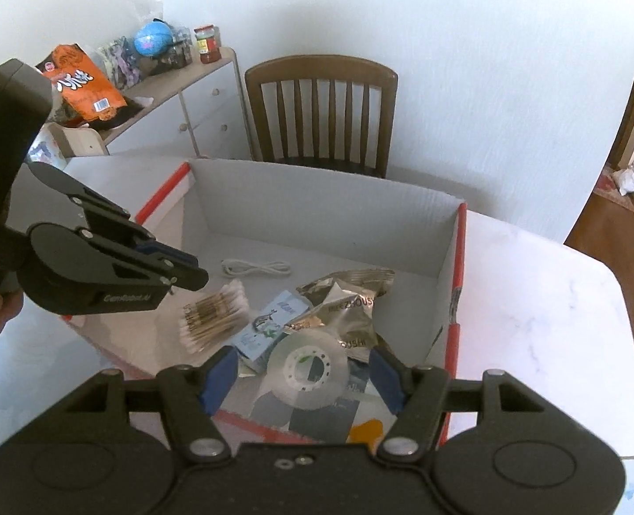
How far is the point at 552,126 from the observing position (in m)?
0.76

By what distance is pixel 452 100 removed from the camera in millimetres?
856

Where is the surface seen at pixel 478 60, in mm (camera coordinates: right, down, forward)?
(462, -566, 726)

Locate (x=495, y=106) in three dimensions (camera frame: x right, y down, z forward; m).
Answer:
(0.540, -0.460, 0.808)

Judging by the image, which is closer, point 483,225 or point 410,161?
point 483,225

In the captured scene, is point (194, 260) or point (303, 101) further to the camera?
point (303, 101)

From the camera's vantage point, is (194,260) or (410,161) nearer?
(194,260)

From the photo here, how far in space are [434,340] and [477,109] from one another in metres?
0.89

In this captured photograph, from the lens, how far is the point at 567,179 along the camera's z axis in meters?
0.85

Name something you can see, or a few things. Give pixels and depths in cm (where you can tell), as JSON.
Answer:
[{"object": "white cable", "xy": [256, 267]}, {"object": "small light-blue carton", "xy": [268, 323], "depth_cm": 27.4}, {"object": "white marble table", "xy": [532, 319], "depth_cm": 29.6}, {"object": "wooden chair", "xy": [321, 108], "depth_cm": 98.2}, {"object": "open cardboard box", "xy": [321, 222], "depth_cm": 33.1}, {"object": "clear tape roll", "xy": [308, 365]}]

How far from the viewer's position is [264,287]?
1.116 feet

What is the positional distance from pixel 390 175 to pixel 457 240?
3.147ft

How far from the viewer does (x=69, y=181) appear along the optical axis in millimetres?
170

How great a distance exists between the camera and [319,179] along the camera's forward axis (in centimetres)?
29.4

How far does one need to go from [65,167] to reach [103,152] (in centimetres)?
12.8

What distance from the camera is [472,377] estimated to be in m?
0.26

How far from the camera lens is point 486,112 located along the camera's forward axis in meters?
0.83

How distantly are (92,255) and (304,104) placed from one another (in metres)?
0.99
